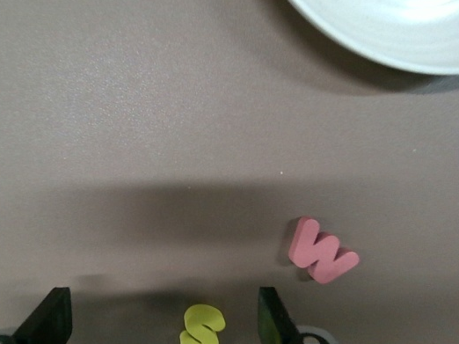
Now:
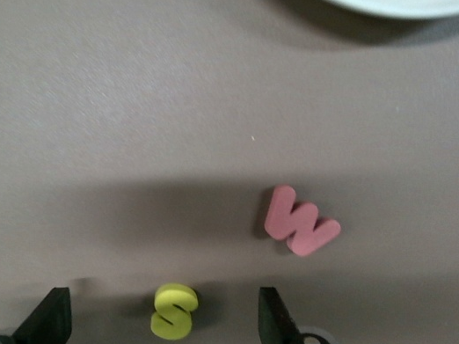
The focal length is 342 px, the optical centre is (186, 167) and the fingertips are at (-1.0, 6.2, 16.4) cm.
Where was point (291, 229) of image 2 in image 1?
[314, 258]
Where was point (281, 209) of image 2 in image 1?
[306, 240]
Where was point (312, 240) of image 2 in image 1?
[332, 269]
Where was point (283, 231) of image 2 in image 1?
[306, 260]
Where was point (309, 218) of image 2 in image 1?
[331, 249]
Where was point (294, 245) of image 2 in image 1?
[315, 273]
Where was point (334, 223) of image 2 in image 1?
[353, 254]
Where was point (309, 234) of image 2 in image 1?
[329, 263]
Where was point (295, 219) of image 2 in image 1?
[317, 249]
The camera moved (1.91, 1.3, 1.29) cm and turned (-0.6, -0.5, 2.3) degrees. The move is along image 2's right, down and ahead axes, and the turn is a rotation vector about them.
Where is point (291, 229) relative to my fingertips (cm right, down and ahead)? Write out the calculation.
Same point in image 1: (314, 258)
Lens distortion: small
Without the rotation = (314, 258) rotated by (0.6, 0.5, -2.3) degrees = (321, 249)
Disparity in x = 321 − 291 = 30 px
Pixels from centre = 321 − 186 = 135 px
Depth = (focal length × move right − pixels from centre × move ahead) ÷ disparity = (342 × 1.91 − 135 × 1.29) ÷ 30 = (653.22 − 174.15) ÷ 30 = 479.07 ÷ 30 = 16.0 cm
Right of the camera = (x − centre x) × depth ÷ focal length = (291 − 186) × 16.0 ÷ 342 = 4.9 cm
Down from the camera = (y − centre y) × depth ÷ focal length = (229 − 167) × 16.0 ÷ 342 = 2.9 cm
Offset = (right, down, depth) − fingertips = (4.9, 2.9, 16.0) − (-1.0, 6.2, 16.4) = (5.9, -3.3, -0.4) cm
Between the fingers? no
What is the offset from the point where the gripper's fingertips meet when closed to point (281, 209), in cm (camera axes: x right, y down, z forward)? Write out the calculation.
Same point in image 1: (306, 240)
Lens distortion: small
Without the rotation = (306, 240) rotated by (0.6, 0.5, -2.3) degrees = (312, 232)
Disparity in x = 312 − 281 = 31 px
Pixels from centre = 312 − 186 = 126 px
Depth = (focal length × move right − pixels from centre × move ahead) ÷ disparity = (342 × 1.91 − 126 × 1.29) ÷ 31 = (653.22 − 162.54) ÷ 31 = 490.68 ÷ 31 = 15.8 cm
Right of the camera = (x − centre x) × depth ÷ focal length = (281 − 186) × 15.8 ÷ 342 = 4.4 cm
Down from the camera = (y − centre y) × depth ÷ focal length = (209 − 167) × 15.8 ÷ 342 = 1.9 cm
Offset = (right, down, depth) − fingertips = (4.4, 1.9, 15.8) − (-1.0, 6.2, 16.4) = (5.4, -4.3, -0.6) cm
Between the fingers? no
